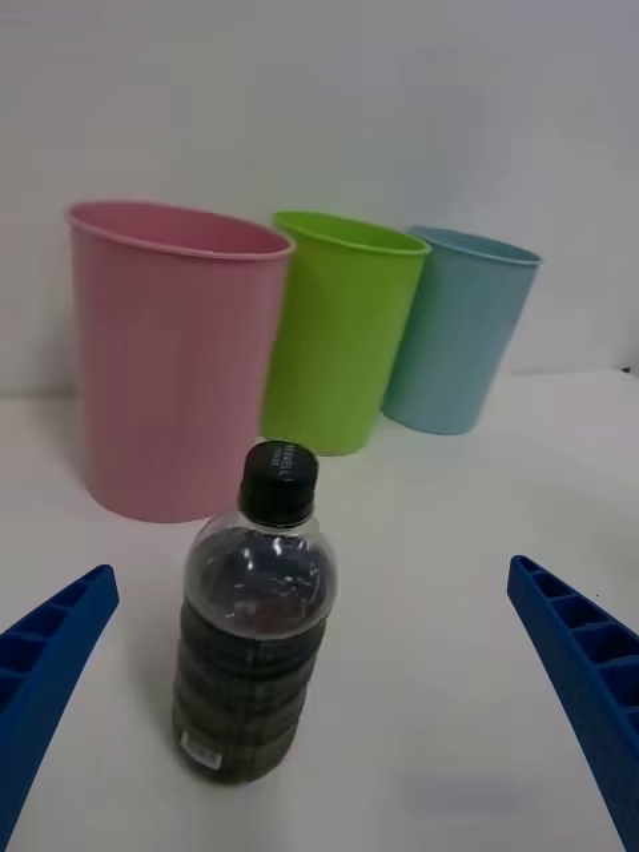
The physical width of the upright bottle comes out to 6 cm.
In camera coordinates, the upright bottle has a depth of 21 cm.
